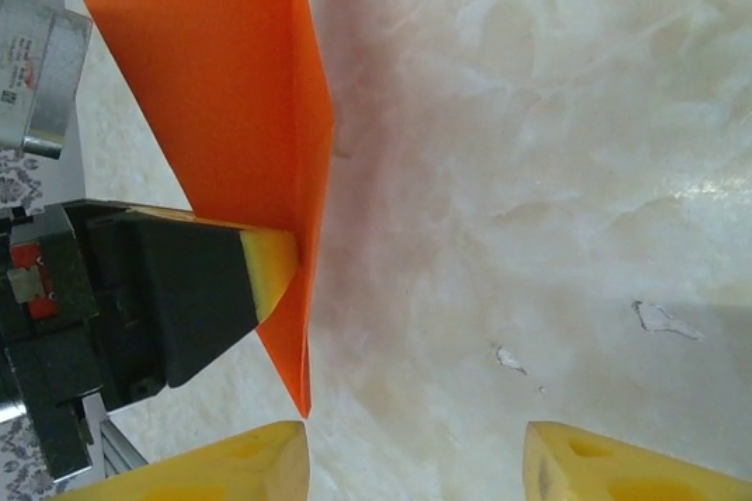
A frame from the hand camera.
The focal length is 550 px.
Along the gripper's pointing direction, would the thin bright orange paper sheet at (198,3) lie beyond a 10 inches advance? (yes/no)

No.

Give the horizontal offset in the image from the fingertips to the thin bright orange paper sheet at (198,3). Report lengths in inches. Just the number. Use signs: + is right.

-3.0

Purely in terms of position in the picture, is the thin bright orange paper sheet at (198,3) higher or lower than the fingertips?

Higher.

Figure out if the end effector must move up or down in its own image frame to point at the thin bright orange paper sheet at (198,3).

up

